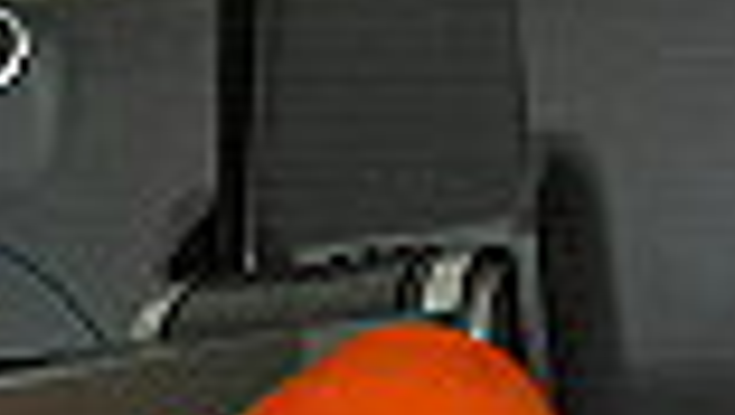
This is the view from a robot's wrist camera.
Operator: Of the spot at [183, 42] and the spot at [353, 363], which lies nearer to the camera? Tell me briefly.
Robot: The spot at [353, 363] is closest.
Operator: Let me know the depth of the spot at [23, 23]. Give it in m. Tell me briefly.
Robot: Looks like 0.601 m.
Operator: Q: distance between the spot at [14, 287] and the spot at [711, 353], in m? Tell me briefly.
Robot: My estimate is 0.436 m.
Operator: What's the distance from my viewpoint to the spot at [14, 287], in m? Tell me briefly.
Robot: Somewhere near 0.580 m.
